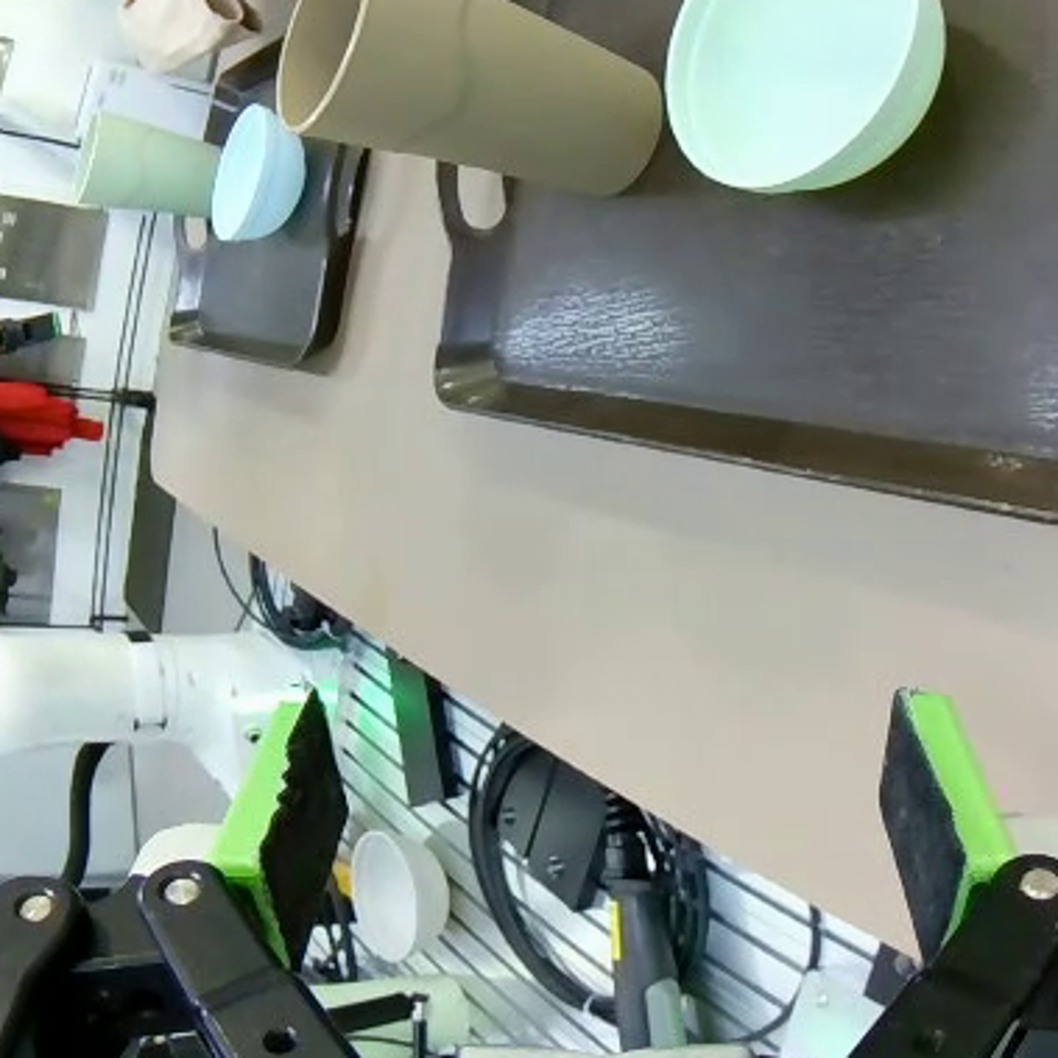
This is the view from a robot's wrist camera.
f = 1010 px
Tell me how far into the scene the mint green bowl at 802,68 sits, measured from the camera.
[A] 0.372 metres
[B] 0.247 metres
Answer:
[A]
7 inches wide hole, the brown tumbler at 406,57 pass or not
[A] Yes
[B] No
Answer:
[A]
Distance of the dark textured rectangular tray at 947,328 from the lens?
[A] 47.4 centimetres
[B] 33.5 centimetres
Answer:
[B]
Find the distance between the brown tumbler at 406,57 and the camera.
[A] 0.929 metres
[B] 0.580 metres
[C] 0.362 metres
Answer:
[C]
